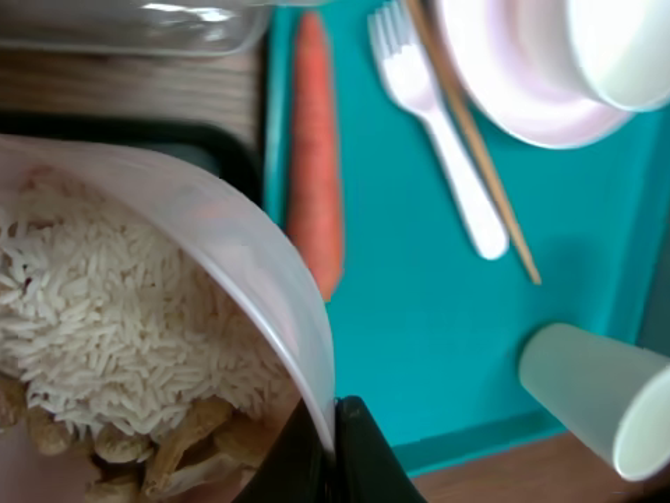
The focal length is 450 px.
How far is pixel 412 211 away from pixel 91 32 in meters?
0.17

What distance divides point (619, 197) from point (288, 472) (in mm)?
343

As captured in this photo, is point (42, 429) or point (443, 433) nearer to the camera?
point (42, 429)

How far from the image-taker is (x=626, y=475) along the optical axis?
0.866 feet

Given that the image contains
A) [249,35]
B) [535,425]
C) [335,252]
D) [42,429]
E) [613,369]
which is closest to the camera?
[42,429]

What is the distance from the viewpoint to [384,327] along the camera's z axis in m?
0.27

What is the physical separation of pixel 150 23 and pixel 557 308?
30.7 cm

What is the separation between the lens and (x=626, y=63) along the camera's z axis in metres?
0.28

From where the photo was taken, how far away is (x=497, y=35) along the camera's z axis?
24.2 centimetres

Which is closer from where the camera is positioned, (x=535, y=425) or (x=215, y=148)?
(x=215, y=148)

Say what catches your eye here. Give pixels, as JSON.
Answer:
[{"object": "bowl", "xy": [211, 245]}]

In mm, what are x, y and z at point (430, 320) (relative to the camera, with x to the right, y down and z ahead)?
(59, 43, 280)

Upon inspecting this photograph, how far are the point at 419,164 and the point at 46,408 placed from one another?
198 mm

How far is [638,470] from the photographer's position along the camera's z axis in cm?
26.9

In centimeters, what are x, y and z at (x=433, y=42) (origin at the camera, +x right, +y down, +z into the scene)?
(4.9, -10.4, 22.5)

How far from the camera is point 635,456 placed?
263 millimetres

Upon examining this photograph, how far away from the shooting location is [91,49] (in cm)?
17.1

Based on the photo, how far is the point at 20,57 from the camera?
0.16 metres
